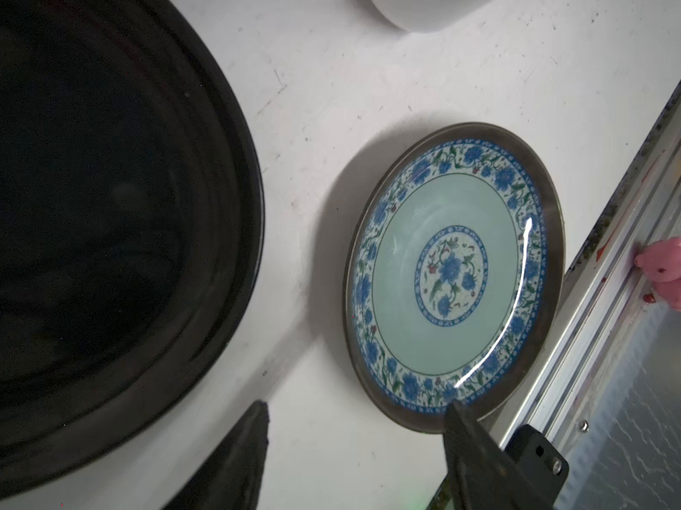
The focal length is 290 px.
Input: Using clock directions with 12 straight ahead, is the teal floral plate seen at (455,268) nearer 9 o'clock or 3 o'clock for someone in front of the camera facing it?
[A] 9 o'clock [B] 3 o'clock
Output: [A] 9 o'clock
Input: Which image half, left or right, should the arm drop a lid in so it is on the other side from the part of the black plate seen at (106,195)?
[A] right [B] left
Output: [A] right
